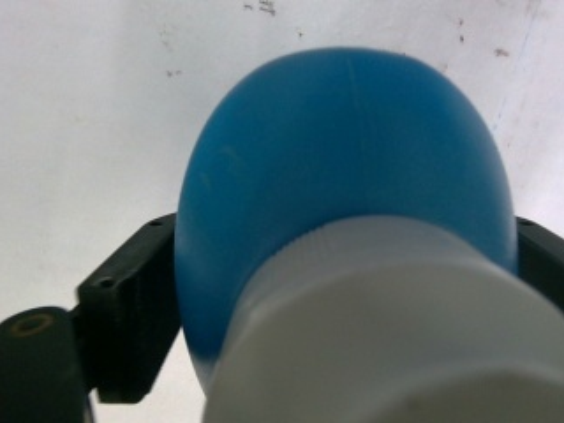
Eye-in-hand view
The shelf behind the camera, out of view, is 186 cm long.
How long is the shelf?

The shelf is 186 cm long.

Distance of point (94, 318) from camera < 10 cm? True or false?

true

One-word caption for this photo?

Gripping

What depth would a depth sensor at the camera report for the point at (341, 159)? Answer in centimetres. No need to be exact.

8 cm

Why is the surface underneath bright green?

It's not green, it's whitish.

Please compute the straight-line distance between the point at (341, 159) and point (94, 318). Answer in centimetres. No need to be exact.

6 cm

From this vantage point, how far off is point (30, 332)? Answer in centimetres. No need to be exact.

7 cm

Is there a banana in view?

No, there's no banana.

